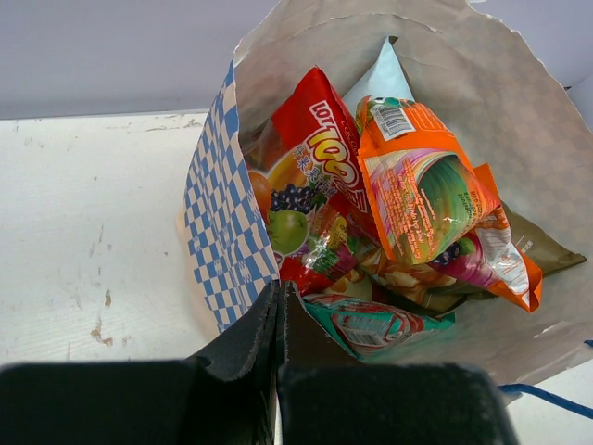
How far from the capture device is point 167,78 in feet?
1.302

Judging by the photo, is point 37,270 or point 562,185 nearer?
point 562,185

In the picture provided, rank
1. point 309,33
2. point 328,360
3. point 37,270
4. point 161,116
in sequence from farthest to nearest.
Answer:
point 161,116 > point 37,270 > point 309,33 > point 328,360

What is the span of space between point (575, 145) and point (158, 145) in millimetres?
391

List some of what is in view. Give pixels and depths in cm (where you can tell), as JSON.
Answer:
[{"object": "teal-green packet", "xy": [371, 324], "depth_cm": 23.9}, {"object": "brown packet", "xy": [542, 245], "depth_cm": 26.7}, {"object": "light blue packet", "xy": [384, 78], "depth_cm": 27.3}, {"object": "orange crinkly packet", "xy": [417, 195], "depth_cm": 17.7}, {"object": "checked wall", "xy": [223, 223]}]

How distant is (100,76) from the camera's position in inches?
14.47

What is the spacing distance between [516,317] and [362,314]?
13.5 centimetres

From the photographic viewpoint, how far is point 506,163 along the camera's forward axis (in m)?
0.296

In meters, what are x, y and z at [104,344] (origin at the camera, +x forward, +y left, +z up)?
(0.340, 0.188, -0.113)

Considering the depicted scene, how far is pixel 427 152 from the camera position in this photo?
0.613 ft

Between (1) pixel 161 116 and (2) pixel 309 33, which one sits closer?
(2) pixel 309 33

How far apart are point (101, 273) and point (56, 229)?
0.062 metres

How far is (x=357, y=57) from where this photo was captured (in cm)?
28.0

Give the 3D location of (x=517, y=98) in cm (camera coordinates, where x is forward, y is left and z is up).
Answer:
(26.1, -15.7, 9.2)

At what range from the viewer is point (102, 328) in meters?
0.343

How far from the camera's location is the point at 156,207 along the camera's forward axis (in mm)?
392

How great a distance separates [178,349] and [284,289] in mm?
274

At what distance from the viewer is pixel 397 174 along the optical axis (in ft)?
0.606
